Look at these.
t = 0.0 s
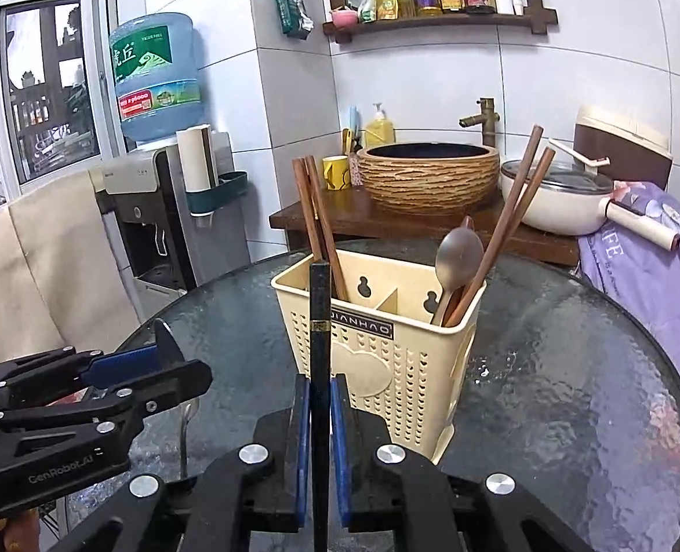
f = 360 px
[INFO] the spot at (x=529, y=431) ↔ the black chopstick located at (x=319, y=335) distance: 28.6 cm
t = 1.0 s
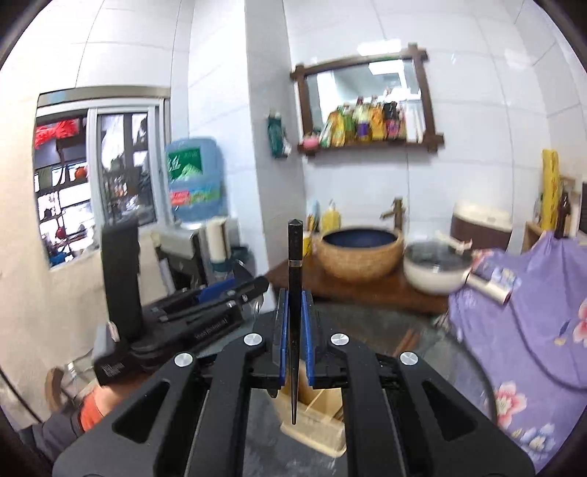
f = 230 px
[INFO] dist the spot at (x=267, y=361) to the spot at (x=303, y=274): 93.2 cm
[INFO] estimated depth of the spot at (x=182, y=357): 6.1 cm
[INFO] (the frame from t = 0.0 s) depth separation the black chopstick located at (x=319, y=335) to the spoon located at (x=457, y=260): 11.9 cm
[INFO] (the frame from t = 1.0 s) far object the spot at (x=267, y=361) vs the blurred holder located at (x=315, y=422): the blurred holder located at (x=315, y=422)
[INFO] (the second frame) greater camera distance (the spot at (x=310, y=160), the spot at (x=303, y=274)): the spot at (x=310, y=160)
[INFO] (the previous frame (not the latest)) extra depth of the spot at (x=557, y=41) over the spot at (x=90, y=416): 64.9 cm
